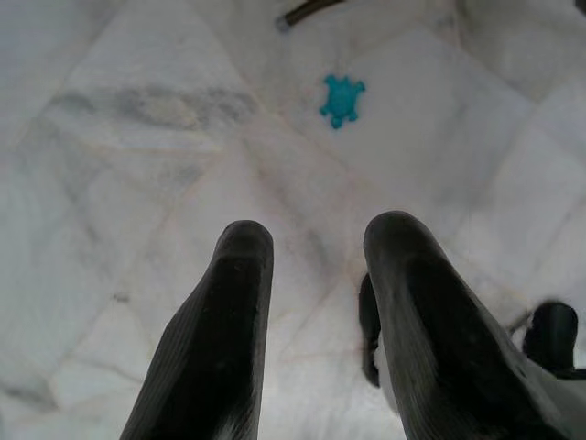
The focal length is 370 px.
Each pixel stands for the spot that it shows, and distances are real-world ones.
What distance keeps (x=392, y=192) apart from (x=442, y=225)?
0.105 meters

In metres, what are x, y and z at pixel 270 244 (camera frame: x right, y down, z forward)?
(-0.005, 0.006, 0.094)

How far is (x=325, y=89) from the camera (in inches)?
26.15

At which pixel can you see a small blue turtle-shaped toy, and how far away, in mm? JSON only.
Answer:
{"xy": [341, 99], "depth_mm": 645}

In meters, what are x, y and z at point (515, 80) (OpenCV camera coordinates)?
(0.394, -0.249, 0.652)

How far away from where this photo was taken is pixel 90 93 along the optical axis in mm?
706

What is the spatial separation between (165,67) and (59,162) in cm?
26.6

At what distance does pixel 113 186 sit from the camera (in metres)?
0.691

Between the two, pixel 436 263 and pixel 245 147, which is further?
pixel 245 147

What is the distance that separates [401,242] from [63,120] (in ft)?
2.606

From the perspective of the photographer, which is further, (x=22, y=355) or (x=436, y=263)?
(x=22, y=355)

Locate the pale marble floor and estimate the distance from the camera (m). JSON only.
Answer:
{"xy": [137, 118], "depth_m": 0.692}

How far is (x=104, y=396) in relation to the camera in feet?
2.240

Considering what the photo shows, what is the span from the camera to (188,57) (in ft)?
2.260

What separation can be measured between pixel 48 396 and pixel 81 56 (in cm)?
64.0

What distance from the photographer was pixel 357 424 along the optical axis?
0.643 m

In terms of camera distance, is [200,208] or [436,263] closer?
[436,263]

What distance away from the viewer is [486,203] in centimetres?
64.6

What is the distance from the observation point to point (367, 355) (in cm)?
64.5
